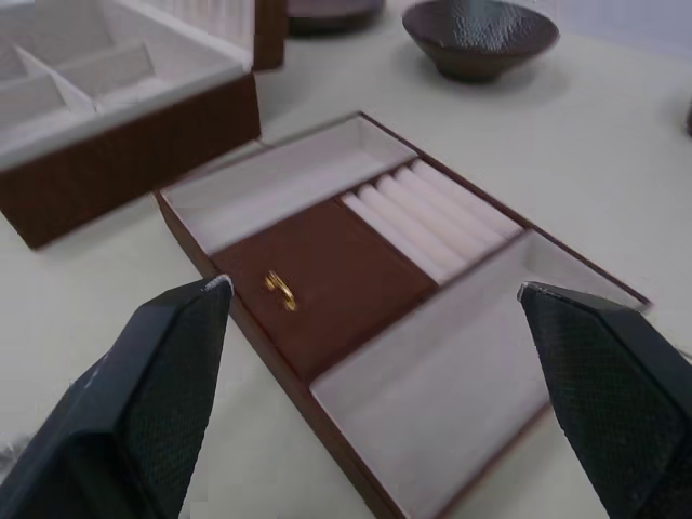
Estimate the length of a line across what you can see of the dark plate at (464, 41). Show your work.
True span ≈ 12.9 cm
Edge pixels: (415, 41), (555, 41)
Apparent span = 555 - 415 = 140 px
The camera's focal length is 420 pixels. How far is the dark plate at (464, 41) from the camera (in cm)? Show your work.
Distance = focal length · true span / apparent span = 420 · 12.9 / 140 = 38.7 cm
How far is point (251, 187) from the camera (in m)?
0.277
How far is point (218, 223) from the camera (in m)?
0.262
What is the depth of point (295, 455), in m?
0.172
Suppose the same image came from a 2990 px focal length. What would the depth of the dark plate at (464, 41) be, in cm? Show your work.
Distance = focal length · true span / apparent span = 2990 · 12.9 / 140 = 275.5 cm
